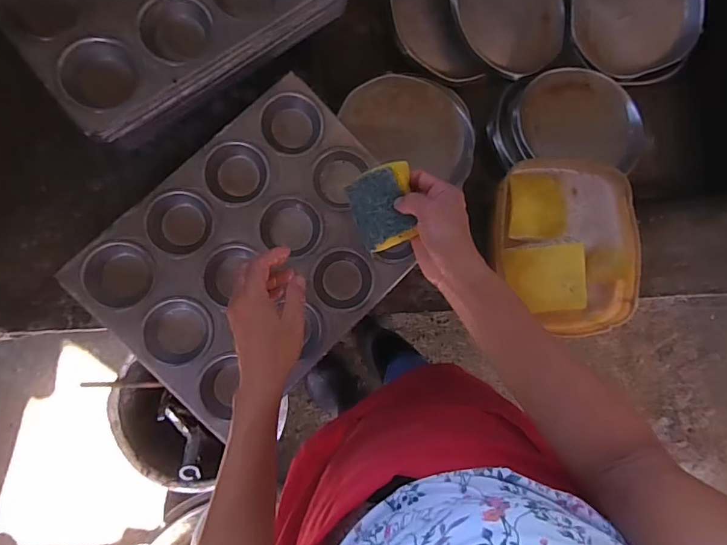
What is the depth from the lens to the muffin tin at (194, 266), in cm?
51.7
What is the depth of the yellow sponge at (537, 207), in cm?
55.3
